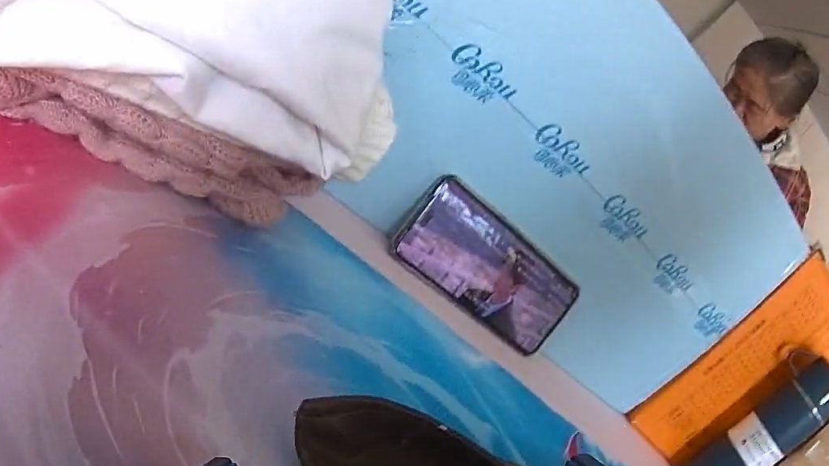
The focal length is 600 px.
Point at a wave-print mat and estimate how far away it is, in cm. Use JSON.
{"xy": [2, 314], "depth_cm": 15.4}
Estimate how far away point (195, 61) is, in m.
0.20
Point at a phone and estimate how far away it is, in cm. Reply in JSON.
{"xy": [482, 265], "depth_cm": 46.3}
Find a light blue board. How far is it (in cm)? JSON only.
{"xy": [562, 106], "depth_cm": 41.2}
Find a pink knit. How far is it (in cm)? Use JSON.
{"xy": [145, 137], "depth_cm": 23.8}
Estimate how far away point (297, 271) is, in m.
0.32
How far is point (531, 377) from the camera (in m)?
0.49
